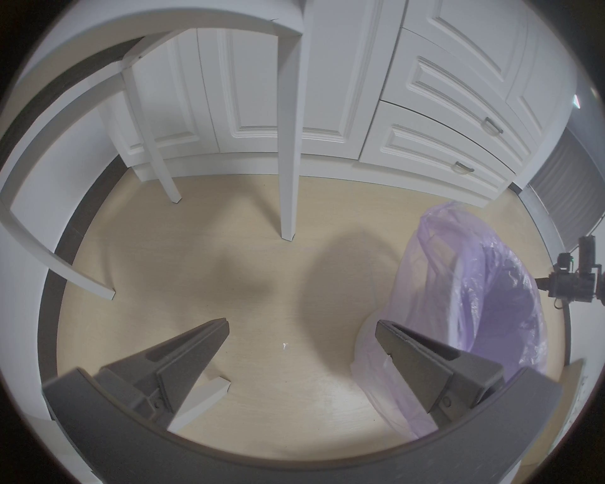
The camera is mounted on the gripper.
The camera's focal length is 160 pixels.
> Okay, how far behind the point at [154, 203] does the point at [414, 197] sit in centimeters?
9.9 centimetres.
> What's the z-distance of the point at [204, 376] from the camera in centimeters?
I'd say 21.6 centimetres.
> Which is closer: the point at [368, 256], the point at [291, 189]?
The point at [291, 189] is in front.
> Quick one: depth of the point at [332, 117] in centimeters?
The depth is 32.9 centimetres.
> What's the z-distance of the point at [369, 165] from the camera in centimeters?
Around 44.8 centimetres.
